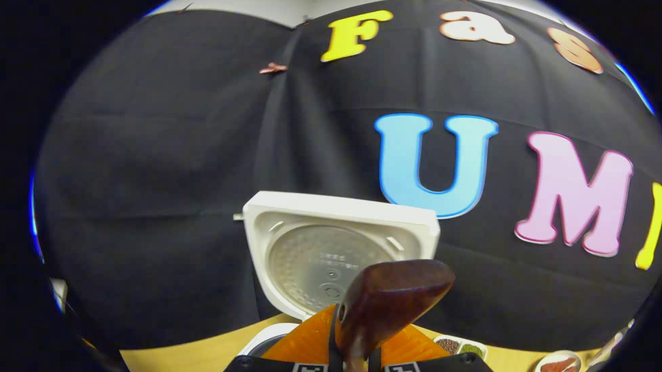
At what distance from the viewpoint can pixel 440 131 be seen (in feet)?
1.558

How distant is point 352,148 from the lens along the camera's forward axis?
619mm

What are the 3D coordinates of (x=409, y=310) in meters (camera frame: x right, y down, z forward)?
(0.025, 0.046, 0.057)

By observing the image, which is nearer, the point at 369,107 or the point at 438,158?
the point at 438,158

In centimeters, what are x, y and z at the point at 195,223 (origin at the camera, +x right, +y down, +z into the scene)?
(-63.8, 17.5, 84.9)

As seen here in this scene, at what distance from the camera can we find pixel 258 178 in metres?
0.833

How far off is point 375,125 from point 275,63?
24.52 inches

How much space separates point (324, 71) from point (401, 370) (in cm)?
81.8

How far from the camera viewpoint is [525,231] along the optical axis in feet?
1.116

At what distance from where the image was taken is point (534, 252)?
1.029ft

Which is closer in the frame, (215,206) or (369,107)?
(369,107)

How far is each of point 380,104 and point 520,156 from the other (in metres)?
0.397

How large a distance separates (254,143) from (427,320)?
38.08 inches

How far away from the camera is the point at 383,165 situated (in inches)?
22.33

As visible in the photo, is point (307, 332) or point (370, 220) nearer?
point (307, 332)

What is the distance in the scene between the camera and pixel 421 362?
5.2 centimetres

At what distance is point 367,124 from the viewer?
1.914ft

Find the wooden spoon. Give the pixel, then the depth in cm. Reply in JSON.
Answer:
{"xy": [386, 298], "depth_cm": 5.6}
